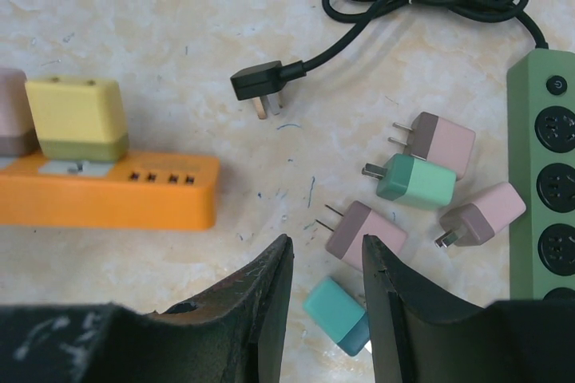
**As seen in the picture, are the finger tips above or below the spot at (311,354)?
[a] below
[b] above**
b

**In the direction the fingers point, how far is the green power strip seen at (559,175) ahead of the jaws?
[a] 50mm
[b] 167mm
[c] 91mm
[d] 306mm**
c

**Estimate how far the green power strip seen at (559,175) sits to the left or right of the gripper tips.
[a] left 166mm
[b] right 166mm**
b

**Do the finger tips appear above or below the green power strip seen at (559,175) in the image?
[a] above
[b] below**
b

